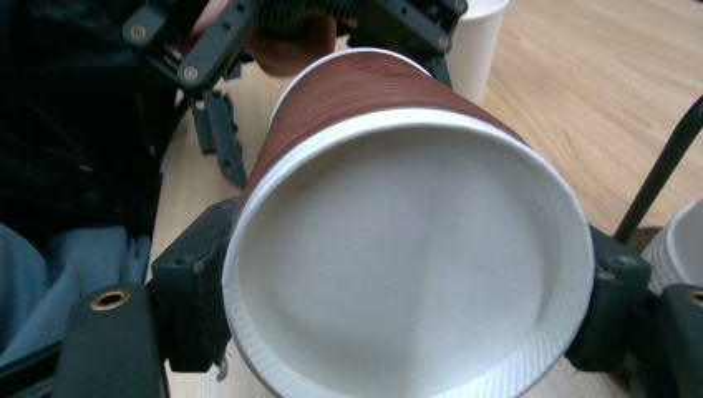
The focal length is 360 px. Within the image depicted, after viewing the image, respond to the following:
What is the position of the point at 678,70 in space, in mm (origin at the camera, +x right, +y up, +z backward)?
(299, 118, -325)

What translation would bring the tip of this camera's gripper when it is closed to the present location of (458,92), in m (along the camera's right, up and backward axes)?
(0.091, 0.107, -0.217)

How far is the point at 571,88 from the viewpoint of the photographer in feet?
1.087

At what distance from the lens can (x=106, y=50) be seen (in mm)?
257

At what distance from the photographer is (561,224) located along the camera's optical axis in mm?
67

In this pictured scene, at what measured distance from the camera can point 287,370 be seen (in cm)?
7.4

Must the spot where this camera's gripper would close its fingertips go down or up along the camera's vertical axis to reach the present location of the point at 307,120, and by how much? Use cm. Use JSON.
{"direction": "up", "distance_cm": 2.4}

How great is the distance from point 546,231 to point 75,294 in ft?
0.830

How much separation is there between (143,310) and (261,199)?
28 millimetres

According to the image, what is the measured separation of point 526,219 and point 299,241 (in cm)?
4.3

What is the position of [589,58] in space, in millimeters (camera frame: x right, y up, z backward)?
(241, 142, -358)

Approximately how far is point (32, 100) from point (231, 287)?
1.092ft

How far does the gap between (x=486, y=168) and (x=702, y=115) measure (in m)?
0.115

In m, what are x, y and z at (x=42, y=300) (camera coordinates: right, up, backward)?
(-0.172, -0.057, -0.200)

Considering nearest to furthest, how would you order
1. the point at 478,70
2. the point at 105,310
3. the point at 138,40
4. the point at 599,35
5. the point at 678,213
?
the point at 105,310 < the point at 138,40 < the point at 678,213 < the point at 478,70 < the point at 599,35

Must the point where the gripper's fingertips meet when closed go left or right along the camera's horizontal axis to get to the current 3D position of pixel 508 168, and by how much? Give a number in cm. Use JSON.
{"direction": "right", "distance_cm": 1.9}

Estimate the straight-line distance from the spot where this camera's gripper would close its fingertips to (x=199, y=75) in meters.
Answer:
0.090

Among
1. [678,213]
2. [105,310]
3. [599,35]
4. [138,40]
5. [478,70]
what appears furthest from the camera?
[599,35]

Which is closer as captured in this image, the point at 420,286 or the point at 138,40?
the point at 420,286

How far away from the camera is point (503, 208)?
6.7cm

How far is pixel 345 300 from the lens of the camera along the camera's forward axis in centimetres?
7.2

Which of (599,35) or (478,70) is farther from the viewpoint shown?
(599,35)

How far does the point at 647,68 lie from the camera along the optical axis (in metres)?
0.333

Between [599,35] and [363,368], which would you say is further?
[599,35]

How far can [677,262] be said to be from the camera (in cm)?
15.3

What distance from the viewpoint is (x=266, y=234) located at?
0.219ft

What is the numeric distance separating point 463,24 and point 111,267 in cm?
32.1
